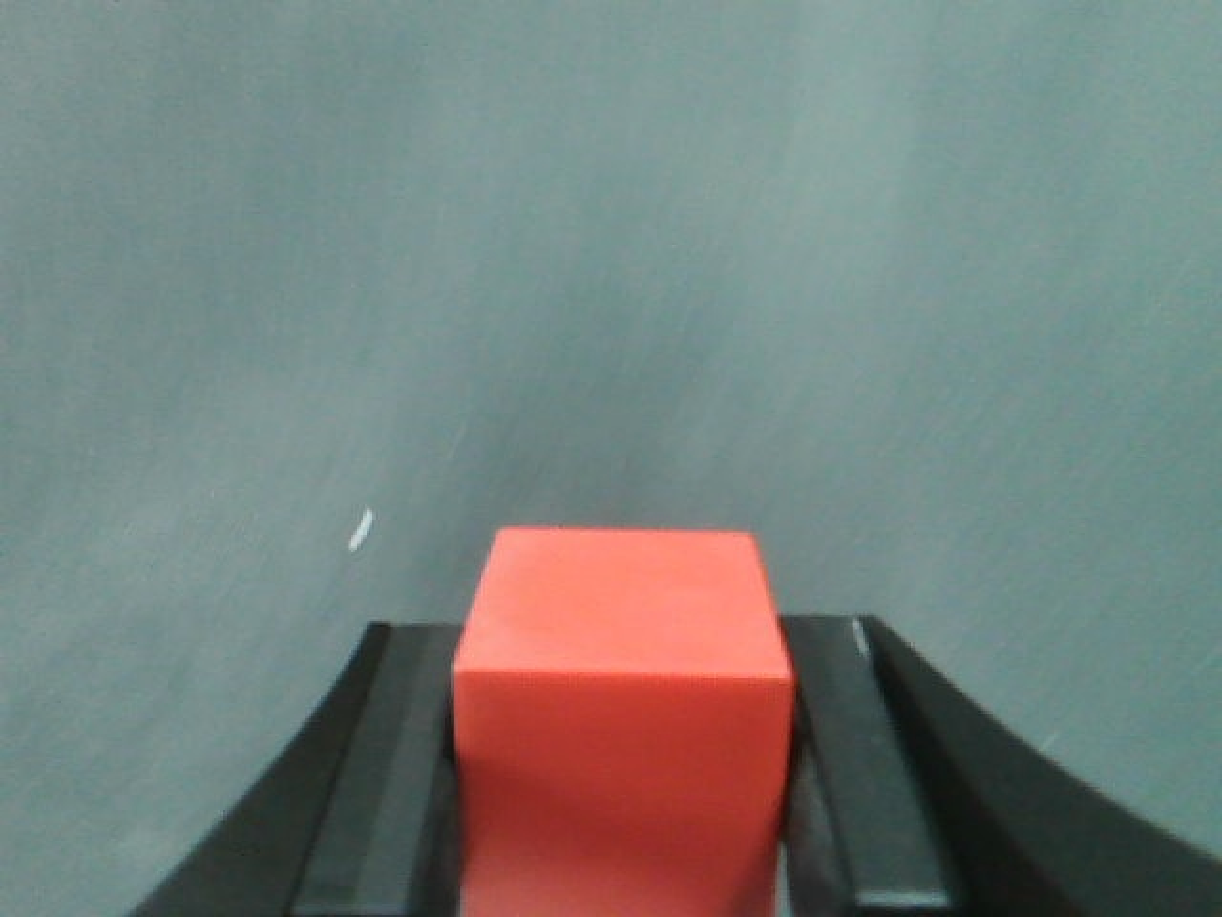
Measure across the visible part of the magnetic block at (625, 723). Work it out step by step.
Physical size ≈ 3.3 cm
Opposite edges: (455, 723), (791, 723)
Size in the image = 791 − 455 = 336 px
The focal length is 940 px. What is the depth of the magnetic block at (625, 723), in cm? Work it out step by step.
Distance from the camera = focal length × physical size ÷ size in the image = 940 × 3.3 ÷ 336 = 9.2 cm
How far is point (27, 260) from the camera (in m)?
0.363
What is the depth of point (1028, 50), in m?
0.330
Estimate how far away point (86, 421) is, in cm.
33.1
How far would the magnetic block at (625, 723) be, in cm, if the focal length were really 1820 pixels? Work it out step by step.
Distance from the camera = focal length × physical size ÷ size in the image = 1820 × 3.3 ÷ 336 = 17.9 cm
